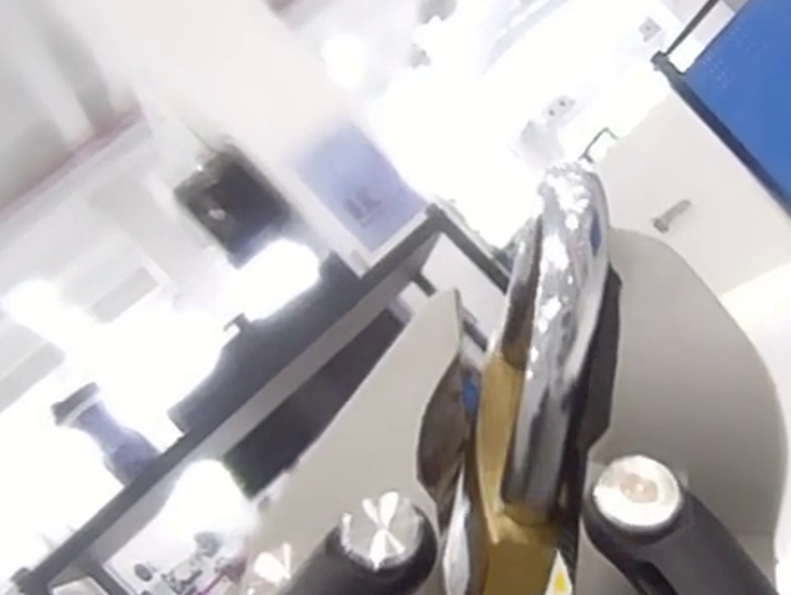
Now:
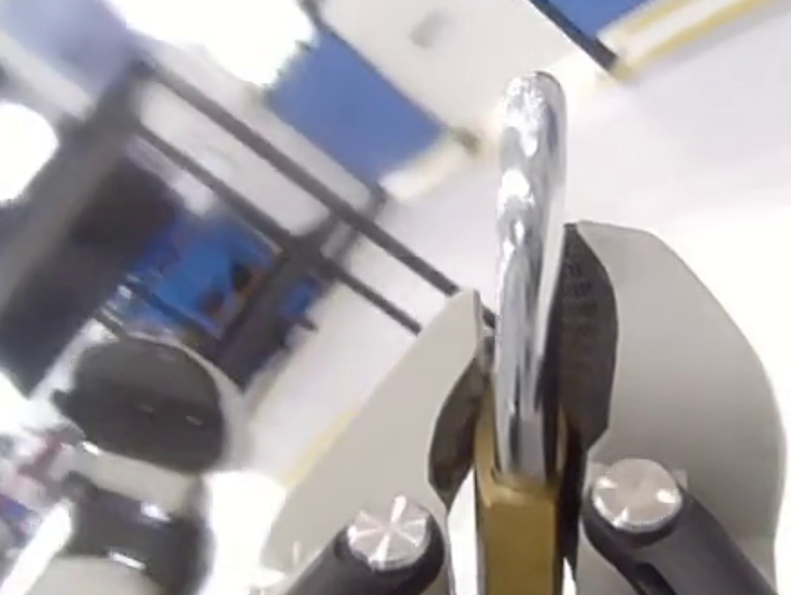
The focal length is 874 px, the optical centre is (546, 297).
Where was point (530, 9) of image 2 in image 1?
[773, 208]
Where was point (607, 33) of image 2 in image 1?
out of view
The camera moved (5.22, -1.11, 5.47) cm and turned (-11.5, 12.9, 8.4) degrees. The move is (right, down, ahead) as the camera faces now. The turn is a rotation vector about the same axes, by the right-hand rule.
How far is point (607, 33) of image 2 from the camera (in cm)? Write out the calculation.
In image 1: out of view, so can't triangulate
Depth by eye ≈ 331.2 cm
